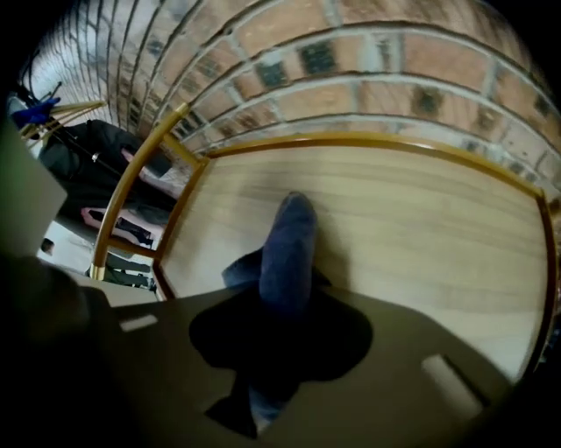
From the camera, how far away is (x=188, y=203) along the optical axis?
0.820ft

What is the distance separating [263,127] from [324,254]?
0.851ft

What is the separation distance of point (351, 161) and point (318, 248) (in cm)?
10.0

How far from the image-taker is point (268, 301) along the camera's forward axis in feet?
0.228

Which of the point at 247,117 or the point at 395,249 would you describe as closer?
the point at 395,249

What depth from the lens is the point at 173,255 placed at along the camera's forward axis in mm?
211

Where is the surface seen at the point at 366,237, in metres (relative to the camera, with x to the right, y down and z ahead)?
(0.072, 0.014, 0.098)

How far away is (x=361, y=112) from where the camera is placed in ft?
0.455

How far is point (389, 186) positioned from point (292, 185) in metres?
0.101

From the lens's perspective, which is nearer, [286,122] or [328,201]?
[328,201]

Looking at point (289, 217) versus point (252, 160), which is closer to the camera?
point (289, 217)

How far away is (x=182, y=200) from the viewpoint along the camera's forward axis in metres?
0.252

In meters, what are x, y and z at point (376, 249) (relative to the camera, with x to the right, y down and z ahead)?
(0.078, 0.024, 0.091)

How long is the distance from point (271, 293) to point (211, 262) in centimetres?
12.7

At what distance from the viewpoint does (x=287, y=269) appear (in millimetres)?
72

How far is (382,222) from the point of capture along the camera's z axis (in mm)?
96

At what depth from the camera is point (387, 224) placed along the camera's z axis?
93 mm
